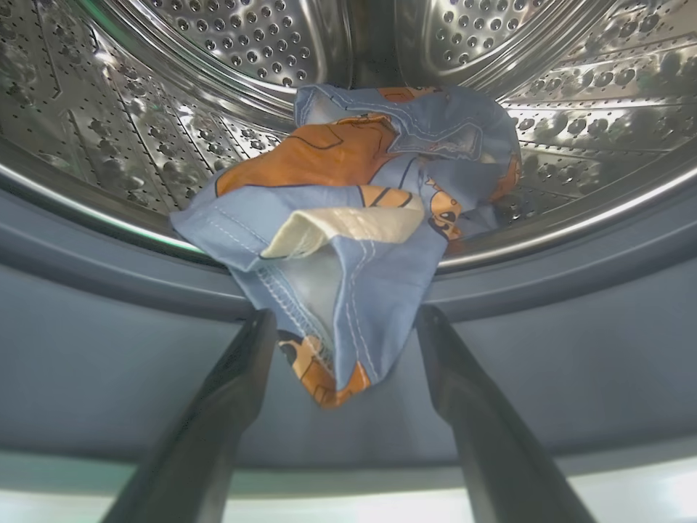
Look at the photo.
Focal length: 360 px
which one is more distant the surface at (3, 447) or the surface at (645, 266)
surface at (645, 266)
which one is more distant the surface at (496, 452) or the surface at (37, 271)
surface at (37, 271)
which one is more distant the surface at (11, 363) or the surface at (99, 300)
surface at (99, 300)
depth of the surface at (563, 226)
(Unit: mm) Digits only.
134
